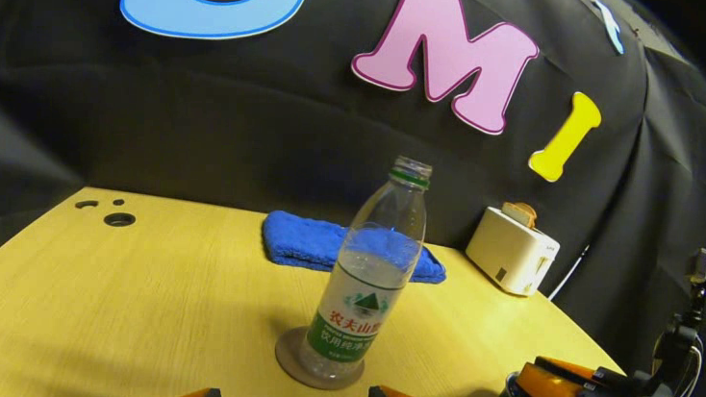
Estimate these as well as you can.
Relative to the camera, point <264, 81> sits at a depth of 0.46 m.
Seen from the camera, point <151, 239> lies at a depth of 0.37 m.
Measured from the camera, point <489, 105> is 0.60 m away.
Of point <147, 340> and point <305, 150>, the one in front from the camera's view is point <147, 340>.
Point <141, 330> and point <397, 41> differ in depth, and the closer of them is point <141, 330>.
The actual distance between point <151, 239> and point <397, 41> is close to 0.55 m.
